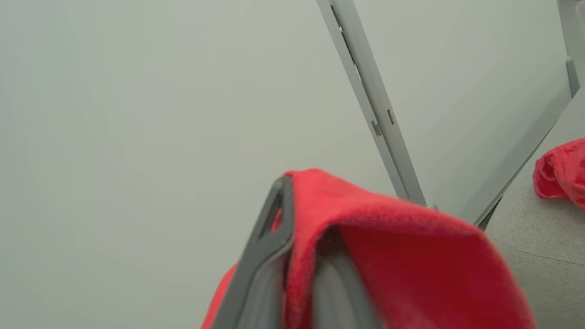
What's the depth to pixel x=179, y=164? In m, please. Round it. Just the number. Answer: 0.54
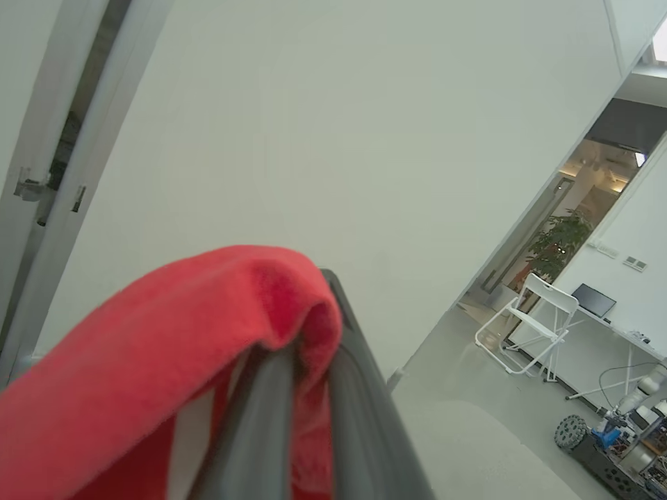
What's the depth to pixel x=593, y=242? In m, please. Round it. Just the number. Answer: 3.11
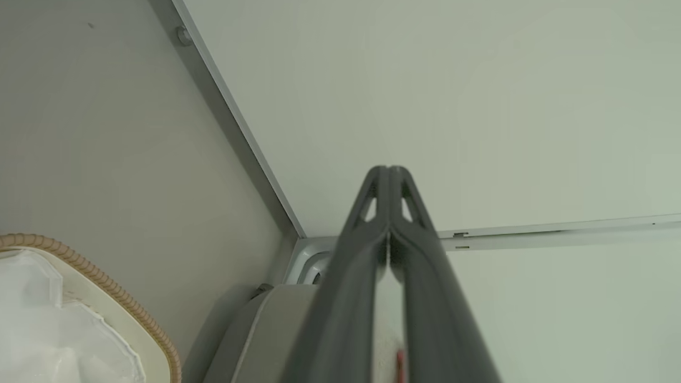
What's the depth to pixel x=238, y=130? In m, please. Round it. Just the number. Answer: 0.79
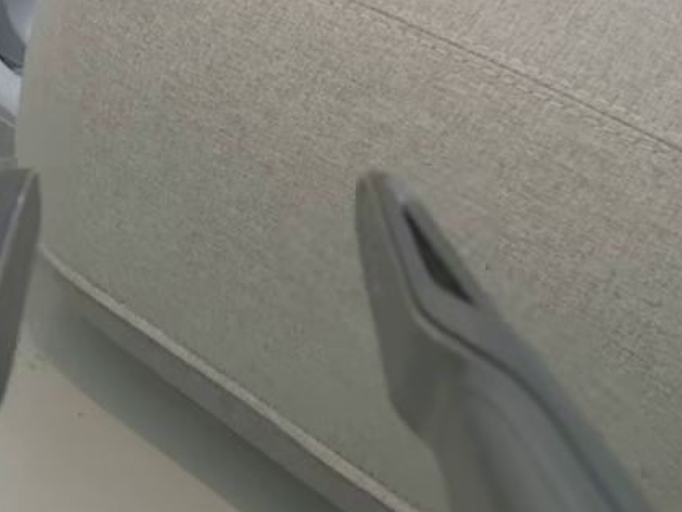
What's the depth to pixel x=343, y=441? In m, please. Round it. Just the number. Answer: 0.42
